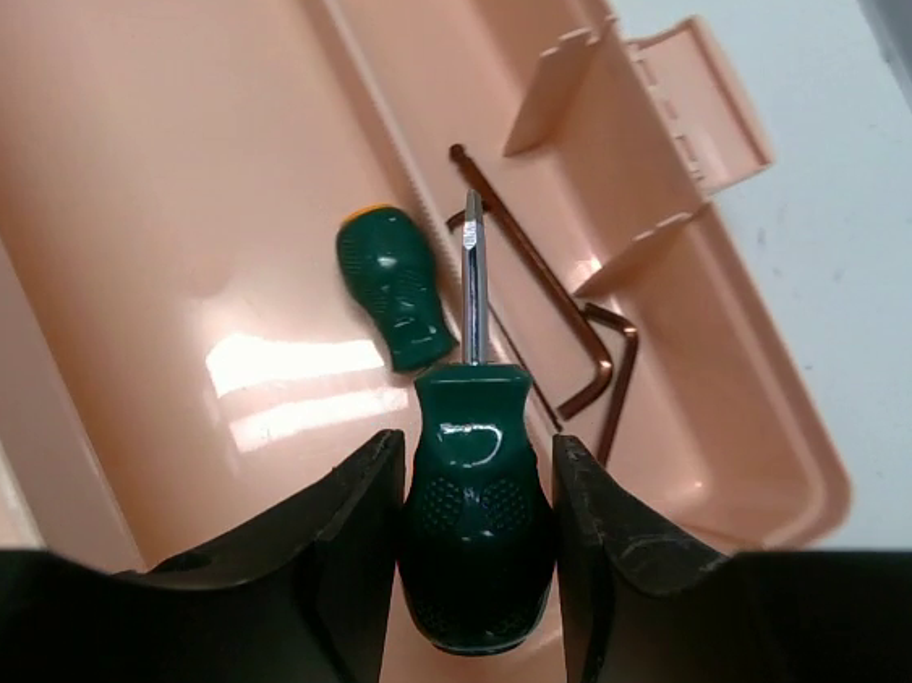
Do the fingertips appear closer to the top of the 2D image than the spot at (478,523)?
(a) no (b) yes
(b) yes
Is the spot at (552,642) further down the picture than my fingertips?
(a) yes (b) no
(a) yes
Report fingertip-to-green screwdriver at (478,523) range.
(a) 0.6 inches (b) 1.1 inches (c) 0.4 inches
(b) 1.1 inches
